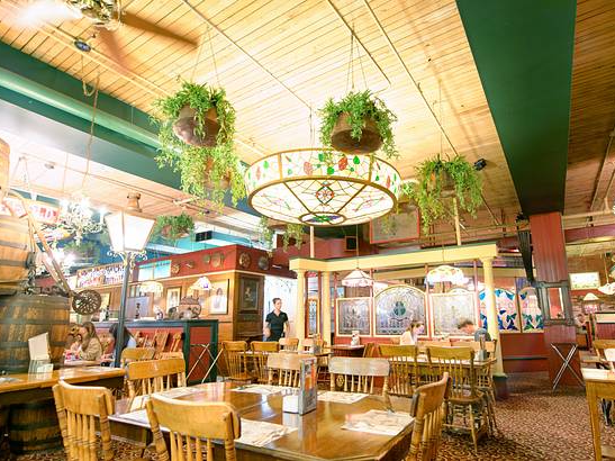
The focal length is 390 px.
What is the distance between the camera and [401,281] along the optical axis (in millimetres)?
10434

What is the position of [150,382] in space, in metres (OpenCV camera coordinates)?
(-1.21, 1.17, 2.98)

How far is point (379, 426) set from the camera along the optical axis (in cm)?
187

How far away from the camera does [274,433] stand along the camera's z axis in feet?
5.72

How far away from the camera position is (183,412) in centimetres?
142

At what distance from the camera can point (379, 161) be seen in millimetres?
2837

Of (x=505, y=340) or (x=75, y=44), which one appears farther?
(x=505, y=340)

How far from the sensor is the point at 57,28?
3841 millimetres

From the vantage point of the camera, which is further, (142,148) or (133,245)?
(142,148)

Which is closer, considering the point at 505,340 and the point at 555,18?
the point at 555,18

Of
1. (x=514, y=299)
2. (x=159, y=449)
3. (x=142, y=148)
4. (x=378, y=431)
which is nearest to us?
(x=159, y=449)

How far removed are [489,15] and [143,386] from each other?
3.85 metres

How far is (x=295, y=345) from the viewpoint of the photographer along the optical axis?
7.30m

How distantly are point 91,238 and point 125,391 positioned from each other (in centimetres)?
1193

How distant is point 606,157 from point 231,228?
9166mm

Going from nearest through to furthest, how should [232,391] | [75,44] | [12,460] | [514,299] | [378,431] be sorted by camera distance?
[378,431] < [232,391] < [12,460] < [75,44] < [514,299]

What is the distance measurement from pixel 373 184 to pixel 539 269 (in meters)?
7.45

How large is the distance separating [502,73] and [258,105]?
2.95m

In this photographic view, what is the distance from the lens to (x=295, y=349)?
7160 millimetres

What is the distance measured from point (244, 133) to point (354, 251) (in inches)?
206

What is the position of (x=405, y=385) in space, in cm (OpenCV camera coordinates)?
(115, 183, 469)

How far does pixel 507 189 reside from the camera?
8532mm

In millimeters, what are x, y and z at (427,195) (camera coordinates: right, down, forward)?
(1678, -496, 5560)
